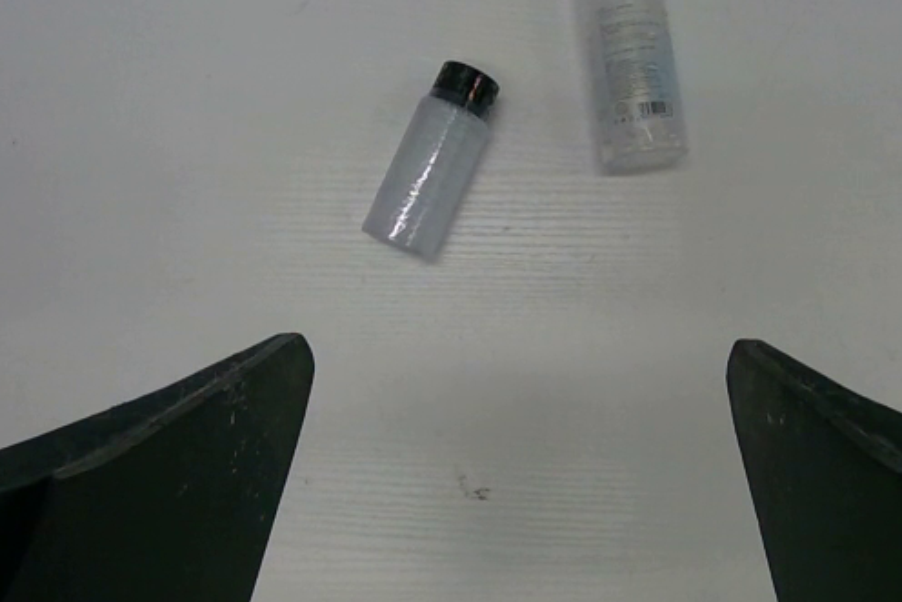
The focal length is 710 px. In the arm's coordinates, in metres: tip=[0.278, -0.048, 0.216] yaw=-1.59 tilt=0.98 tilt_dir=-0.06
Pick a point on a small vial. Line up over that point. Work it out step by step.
Small vial: at (433, 166)
Going straight down, the gripper lands at: (504, 345)
Gap right in the image ≈ -0.034 m
Gap up in the image ≈ 0.081 m
Image right, in the arm's axes = (cos(yaw), sin(yaw)) = (cos(-1.59), sin(-1.59)) = (-0.019, -1.000)
Image up, in the arm's axes = (-sin(yaw), cos(yaw)) = (1.000, -0.019)
Move = gap right × image right + gap up × image up = -0.034 × (-0.019, -1.000) + 0.081 × (1.000, -0.019) = (0.082, 0.032) m
Target = tip + move = (0.278, -0.048) + (0.082, 0.032) = (0.360, -0.016) m
Distance to move = √(0.082² + 0.032²) = 0.088 m
Lined up before the move (within 0.02 m)? 0.088 ≥ 0.02, so no
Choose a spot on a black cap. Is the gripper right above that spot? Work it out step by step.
Black cap: at (466, 86)
Going straight down, the gripper lands at: (504, 345)
Gap right in the image ≈ -0.019 m
Gap up in the image ≈ 0.119 m
Image right, in the arm's axes = (cos(yaw), sin(yaw)) = (cos(-1.59), sin(-1.59)) = (-0.019, -1.000)
Image up, in the arm's axes = (-sin(yaw), cos(yaw)) = (1.000, -0.019)
Move = gap right × image right + gap up × image up = -0.019 × (-0.019, -1.000) + 0.119 × (1.000, -0.019) = (0.119, 0.017) m
Target = tip + move = (0.278, -0.048) + (0.119, 0.017) = (0.397, -0.031) m
Distance to move = √(0.119² + 0.017²) = 0.120 m
Lined up (within 0.02 m)? 0.120 ≥ 0.02, so no
